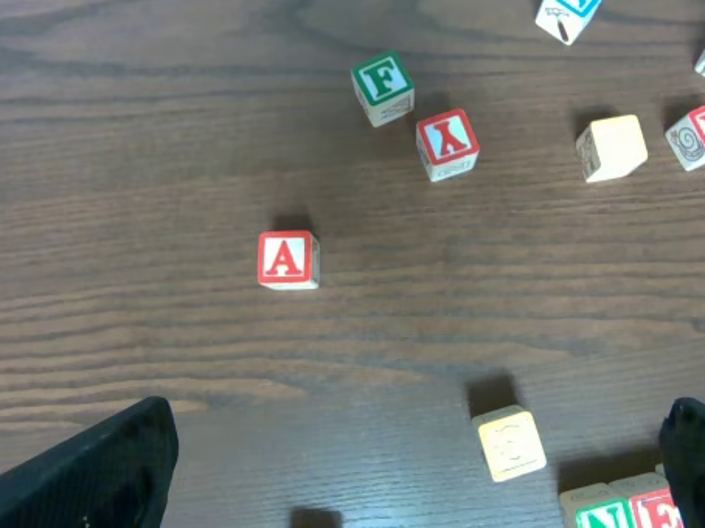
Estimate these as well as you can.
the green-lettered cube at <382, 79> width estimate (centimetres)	3.4
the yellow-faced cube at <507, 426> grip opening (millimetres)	30
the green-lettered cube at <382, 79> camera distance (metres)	0.311
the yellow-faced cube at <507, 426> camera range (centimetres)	27.2
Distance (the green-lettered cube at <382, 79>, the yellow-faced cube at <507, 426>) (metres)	0.216
